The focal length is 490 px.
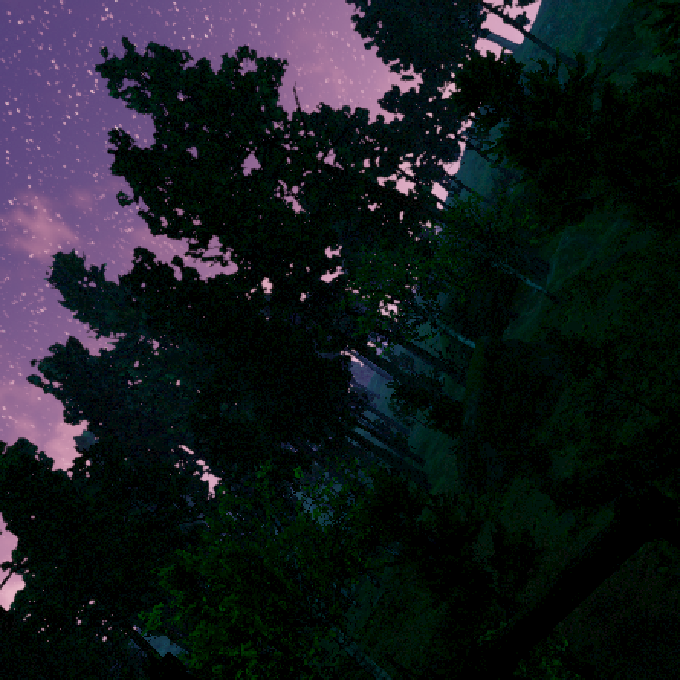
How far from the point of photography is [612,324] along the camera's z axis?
24899 millimetres

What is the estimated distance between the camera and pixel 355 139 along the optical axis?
65.1 meters

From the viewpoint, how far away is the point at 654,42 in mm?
50804

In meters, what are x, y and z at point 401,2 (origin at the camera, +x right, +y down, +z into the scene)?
(9.22, -50.04, 69.29)

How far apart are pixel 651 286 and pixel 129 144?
45.5 meters

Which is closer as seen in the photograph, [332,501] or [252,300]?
[332,501]

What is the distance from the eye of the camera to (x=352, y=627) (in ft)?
134

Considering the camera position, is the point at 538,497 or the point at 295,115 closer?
the point at 538,497

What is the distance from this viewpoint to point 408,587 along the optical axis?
1210 inches

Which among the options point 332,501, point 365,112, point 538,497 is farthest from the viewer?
point 365,112

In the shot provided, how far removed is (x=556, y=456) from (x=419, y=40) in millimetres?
59312

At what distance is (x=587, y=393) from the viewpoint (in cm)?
2282

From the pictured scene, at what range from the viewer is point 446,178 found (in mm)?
76696

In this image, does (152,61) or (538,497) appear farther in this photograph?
(152,61)

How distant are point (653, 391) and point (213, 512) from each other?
4462cm

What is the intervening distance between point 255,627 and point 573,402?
59.6 feet

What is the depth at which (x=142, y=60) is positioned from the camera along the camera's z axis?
5913 cm

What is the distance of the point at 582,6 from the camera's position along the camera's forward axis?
7191 cm

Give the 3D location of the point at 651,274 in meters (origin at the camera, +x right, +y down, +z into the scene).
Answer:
(16.04, -3.42, 23.85)

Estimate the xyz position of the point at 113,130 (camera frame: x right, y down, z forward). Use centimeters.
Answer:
(-2131, -2008, 4720)

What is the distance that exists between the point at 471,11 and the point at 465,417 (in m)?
65.1

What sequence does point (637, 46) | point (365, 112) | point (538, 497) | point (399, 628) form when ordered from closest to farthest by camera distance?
point (538, 497) < point (399, 628) < point (637, 46) < point (365, 112)

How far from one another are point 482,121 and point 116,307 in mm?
73119
